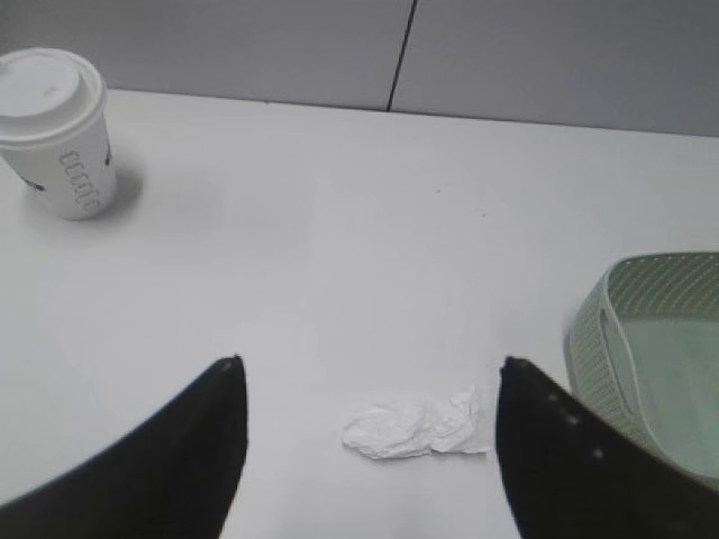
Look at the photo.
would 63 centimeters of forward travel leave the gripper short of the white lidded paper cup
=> no
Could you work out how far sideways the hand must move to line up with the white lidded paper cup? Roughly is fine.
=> left by 20 centimeters
